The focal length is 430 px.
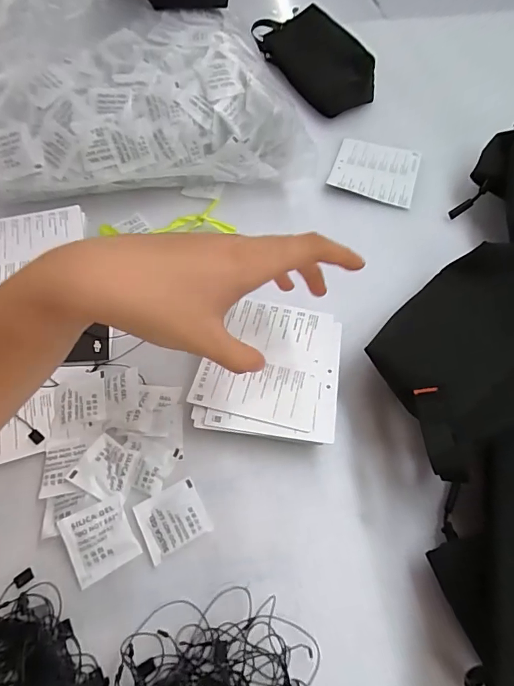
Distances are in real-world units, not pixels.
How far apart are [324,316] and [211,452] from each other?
0.139 metres

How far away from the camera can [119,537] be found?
0.901ft

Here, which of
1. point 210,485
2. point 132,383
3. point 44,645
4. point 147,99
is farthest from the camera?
point 147,99

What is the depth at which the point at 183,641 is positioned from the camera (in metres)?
0.248

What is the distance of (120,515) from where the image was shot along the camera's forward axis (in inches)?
11.00

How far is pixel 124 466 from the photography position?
291 millimetres

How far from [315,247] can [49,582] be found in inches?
10.19

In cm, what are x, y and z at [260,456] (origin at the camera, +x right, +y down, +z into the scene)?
(0.3, 8.2, 31.0)

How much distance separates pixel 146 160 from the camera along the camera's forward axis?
0.420m

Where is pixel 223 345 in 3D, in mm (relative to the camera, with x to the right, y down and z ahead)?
(-18, 2, 228)

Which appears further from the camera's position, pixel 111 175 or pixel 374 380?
pixel 111 175

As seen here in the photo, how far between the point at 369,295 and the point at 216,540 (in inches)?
11.77

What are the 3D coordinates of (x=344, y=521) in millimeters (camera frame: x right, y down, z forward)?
(59, 120, 289)

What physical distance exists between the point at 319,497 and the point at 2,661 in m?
0.205

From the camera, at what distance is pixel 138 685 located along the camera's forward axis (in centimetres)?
23.4

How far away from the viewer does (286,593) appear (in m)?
0.268

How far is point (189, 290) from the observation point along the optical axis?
0.689 feet

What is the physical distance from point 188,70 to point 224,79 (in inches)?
1.46

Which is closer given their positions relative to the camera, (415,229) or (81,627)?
(81,627)

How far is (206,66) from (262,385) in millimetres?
337

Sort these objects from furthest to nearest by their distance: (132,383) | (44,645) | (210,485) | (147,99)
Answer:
(147,99) → (132,383) → (210,485) → (44,645)

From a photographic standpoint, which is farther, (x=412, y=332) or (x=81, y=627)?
(x=412, y=332)

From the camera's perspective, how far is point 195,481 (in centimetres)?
30.0
